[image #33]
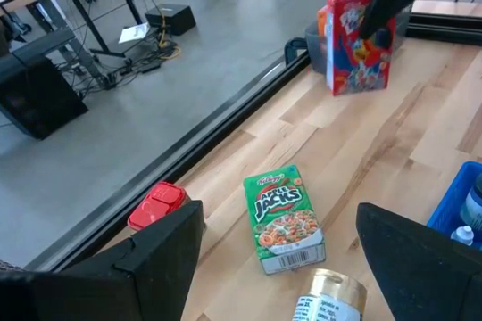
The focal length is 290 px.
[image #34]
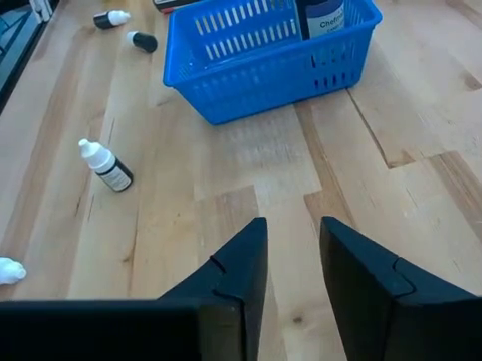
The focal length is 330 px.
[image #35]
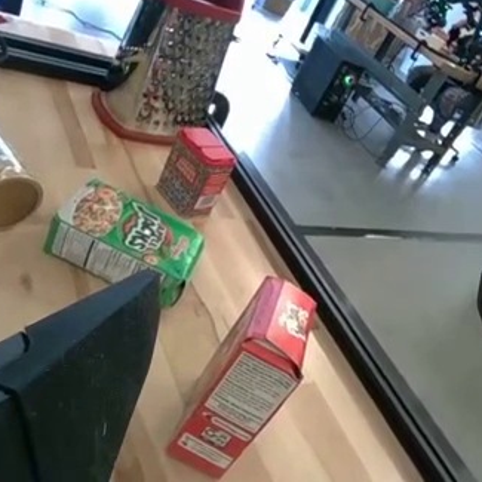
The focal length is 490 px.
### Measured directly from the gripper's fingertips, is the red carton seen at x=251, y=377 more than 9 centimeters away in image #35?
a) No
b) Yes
b) Yes

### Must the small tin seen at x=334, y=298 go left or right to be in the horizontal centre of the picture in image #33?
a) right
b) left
b) left

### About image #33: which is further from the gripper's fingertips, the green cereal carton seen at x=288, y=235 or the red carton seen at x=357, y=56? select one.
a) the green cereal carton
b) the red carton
b) the red carton

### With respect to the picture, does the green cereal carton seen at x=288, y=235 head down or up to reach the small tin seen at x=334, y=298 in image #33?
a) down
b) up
a) down

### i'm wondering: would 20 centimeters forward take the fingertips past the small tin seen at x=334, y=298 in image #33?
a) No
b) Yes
b) Yes

